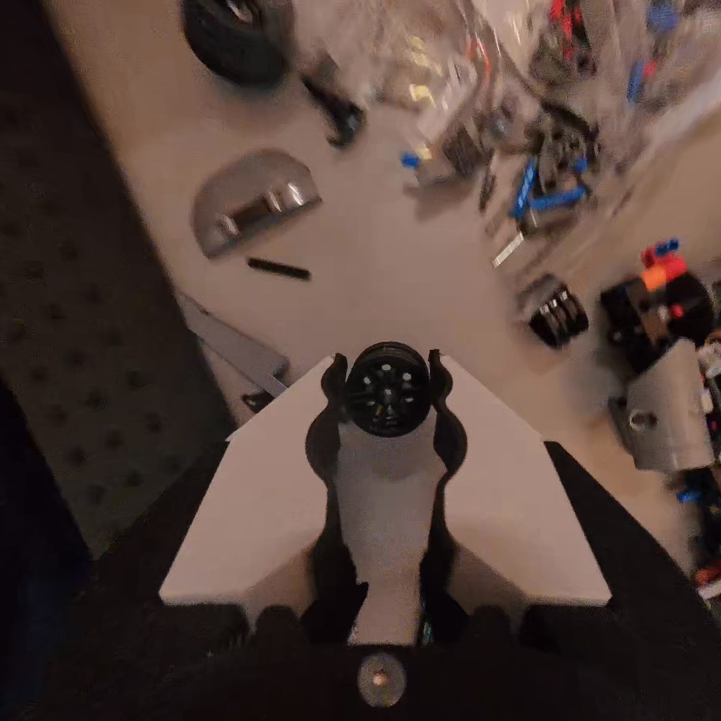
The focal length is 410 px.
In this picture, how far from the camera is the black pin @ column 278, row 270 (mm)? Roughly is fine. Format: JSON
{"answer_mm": 207}
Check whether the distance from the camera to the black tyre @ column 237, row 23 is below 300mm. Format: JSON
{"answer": true}
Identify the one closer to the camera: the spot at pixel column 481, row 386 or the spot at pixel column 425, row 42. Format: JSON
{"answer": "spot at pixel column 481, row 386"}
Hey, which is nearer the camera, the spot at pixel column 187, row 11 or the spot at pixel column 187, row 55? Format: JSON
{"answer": "spot at pixel column 187, row 11"}
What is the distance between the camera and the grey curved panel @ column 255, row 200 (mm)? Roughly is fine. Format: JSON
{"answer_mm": 199}
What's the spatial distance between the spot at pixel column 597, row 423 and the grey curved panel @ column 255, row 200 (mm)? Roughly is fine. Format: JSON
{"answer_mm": 191}
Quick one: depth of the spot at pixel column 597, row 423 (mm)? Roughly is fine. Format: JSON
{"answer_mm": 185}
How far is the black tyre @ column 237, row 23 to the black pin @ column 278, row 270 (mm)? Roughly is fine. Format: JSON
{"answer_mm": 92}
